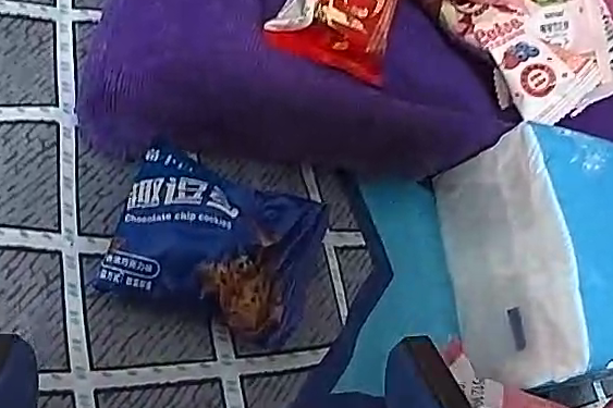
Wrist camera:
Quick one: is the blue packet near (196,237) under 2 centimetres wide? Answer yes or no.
No.
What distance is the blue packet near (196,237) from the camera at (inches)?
7.3 inches.
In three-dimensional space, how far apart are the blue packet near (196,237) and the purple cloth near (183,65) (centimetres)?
4.9 centimetres.
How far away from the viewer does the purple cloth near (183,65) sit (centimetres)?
19.0 centimetres.
